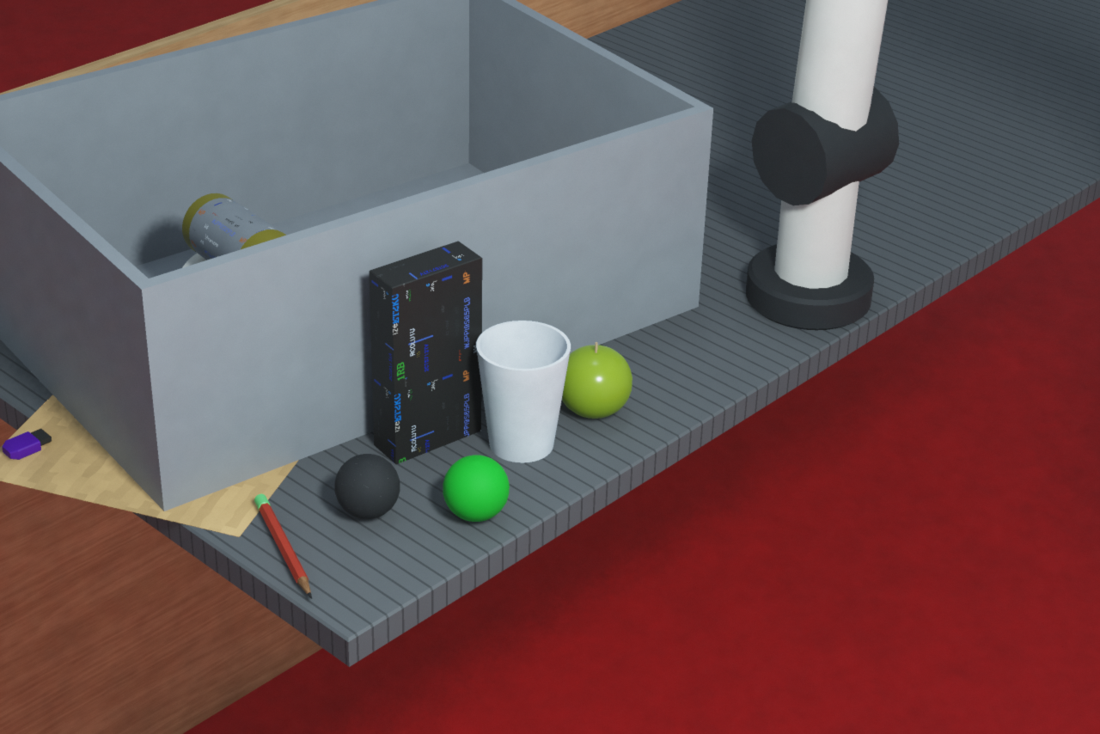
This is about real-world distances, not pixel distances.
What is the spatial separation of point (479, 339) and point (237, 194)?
454mm

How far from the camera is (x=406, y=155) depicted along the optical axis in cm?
218.7

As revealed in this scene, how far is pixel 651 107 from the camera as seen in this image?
1.937 meters

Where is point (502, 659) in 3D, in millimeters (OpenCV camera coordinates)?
(-70, 430, 2905)

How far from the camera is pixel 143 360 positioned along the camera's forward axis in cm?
161.5

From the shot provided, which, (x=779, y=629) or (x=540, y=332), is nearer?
(x=540, y=332)

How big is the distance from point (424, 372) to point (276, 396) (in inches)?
5.13

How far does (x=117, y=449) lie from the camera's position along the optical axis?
5.697 feet

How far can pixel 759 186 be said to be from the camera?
2.223 meters

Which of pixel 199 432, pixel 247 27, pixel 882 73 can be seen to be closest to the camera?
pixel 199 432

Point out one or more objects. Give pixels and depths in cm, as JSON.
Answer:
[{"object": "box", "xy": [425, 351], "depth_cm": 171.3}, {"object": "plug", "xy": [26, 443], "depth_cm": 174.9}]

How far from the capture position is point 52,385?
182.7 cm

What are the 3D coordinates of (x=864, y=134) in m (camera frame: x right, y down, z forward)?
(0.299, -0.222, 1.884)

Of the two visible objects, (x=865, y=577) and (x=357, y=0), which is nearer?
(x=357, y=0)

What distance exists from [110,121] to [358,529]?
1.750ft

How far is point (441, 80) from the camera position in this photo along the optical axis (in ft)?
7.114

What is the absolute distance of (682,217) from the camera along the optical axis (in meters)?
1.923

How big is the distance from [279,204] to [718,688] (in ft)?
3.685
